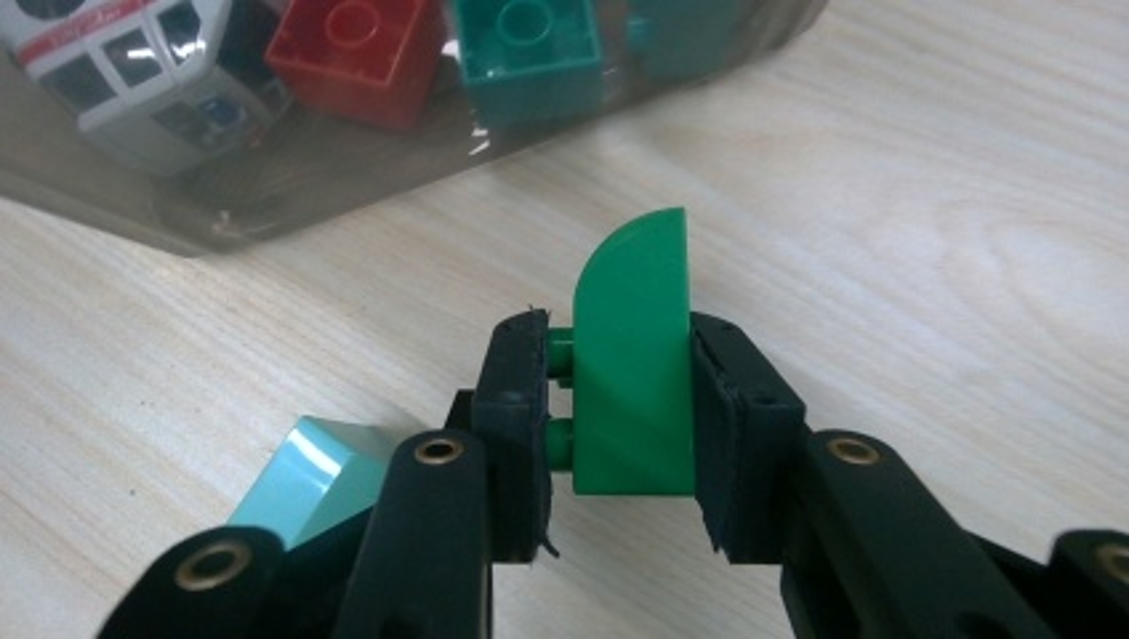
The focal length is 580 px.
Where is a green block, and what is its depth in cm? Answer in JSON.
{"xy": [632, 408], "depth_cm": 8.9}
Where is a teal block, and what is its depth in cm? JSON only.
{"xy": [318, 483], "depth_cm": 10.5}
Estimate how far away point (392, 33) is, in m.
0.136
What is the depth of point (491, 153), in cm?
15.4
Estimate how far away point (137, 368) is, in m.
0.146
